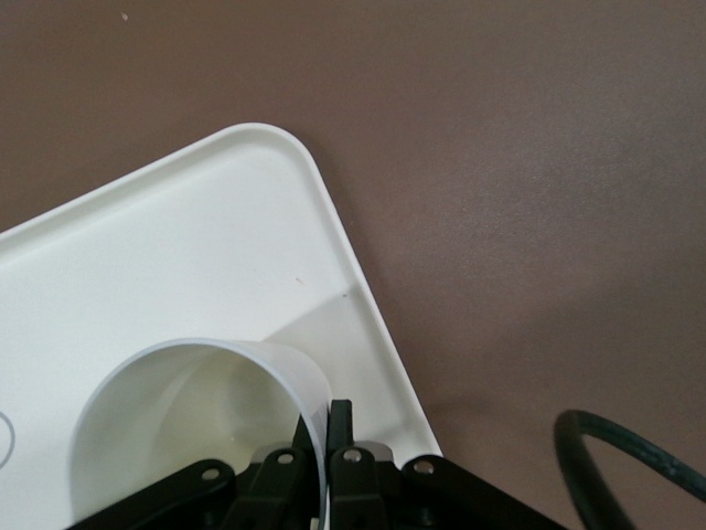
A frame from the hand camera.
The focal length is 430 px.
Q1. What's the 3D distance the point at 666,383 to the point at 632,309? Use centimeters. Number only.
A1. 3.6

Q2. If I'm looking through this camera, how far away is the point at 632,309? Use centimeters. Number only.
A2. 19.4

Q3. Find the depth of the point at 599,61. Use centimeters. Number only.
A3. 20.4

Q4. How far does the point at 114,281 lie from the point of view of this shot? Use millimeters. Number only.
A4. 211

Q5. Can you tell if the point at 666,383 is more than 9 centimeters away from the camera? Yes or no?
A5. yes

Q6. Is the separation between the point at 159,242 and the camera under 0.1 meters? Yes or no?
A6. no

